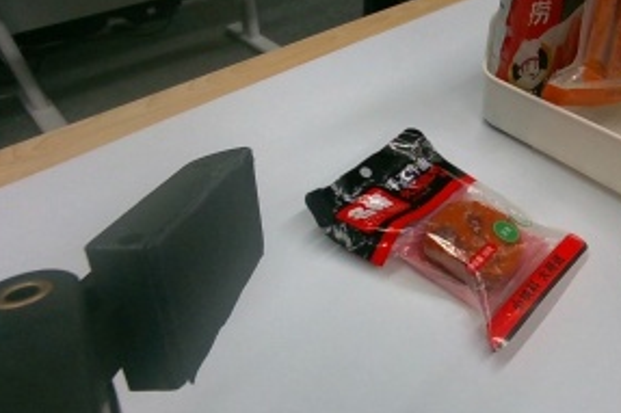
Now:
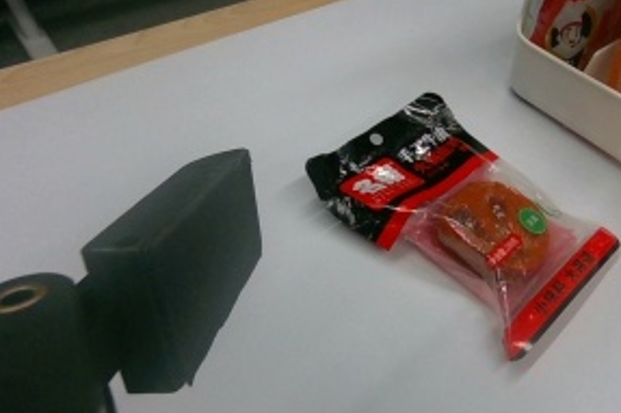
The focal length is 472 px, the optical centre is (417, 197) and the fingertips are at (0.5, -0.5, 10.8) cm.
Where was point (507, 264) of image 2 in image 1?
[485, 270]
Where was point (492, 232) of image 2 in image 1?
[470, 243]
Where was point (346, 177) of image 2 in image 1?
[341, 206]
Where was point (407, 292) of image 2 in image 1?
[400, 302]
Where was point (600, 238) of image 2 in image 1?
[569, 243]
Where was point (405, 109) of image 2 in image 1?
[390, 144]
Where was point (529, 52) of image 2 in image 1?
[496, 87]
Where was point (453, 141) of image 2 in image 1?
[434, 169]
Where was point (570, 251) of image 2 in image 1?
[542, 256]
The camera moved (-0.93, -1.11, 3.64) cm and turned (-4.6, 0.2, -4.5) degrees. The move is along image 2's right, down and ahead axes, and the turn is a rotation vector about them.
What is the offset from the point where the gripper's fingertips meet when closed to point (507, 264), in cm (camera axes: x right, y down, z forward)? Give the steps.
Same point in image 1: (485, 270)
Lens distortion: small
Corrected for the turn = (485, 270) rotated by (4.6, -0.2, 4.5) degrees = (478, 237)
Parallax in x = 478 − 507 = -29 px
Pixels from centre = 478 − 417 = 61 px
Depth = (focal length × move right − pixels from centre × move ahead) / parallax = (472 × (-0.93) − 61 × 3.64) / (-29) = (-438.96 − 222.04) / (-29) = -661 / (-29) = 22.8 cm
Right of the camera = (x − centre x) × depth / focal length = (507 − 417) × 22.8 / 472 = 4.3 cm
Down from the camera = (y − centre y) × depth / focal length = (264 − 197) × 22.8 / 472 = 3.2 cm
Offset = (right, down, depth) − fingertips = (4.3, 3.2, 22.8) − (0.5, -0.5, 10.8) = (3.8, 3.7, 12.0) cm
Would the fingertips close on that exact spot? no
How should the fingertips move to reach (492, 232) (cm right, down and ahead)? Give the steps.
Same point in image 1: (470, 243)
Lens distortion: small
Corrected for the turn = (470, 243) rotated by (4.6, -0.2, 4.5) degrees = (466, 209)
Parallax in x = 466 − 492 = -26 px
Pixels from centre = 466 − 417 = 49 px
Depth = (focal length × move right − pixels from centre × move ahead) / parallax = (472 × (-0.93) − 49 × 3.64) / (-26) = (-438.96 − 178.36) / (-26) = -617.32 / (-26) = 23.7 cm
Right of the camera = (x − centre x) × depth / focal length = (492 − 417) × 23.7 / 472 = 3.8 cm
Down from the camera = (y − centre y) × depth / focal length = (232 − 197) × 23.7 / 472 = 1.8 cm
Offset = (right, down, depth) − fingertips = (3.8, 1.8, 23.7) − (0.5, -0.5, 10.8) = (3.3, 2.3, 12.9) cm
Would the fingertips close on that exact spot? no
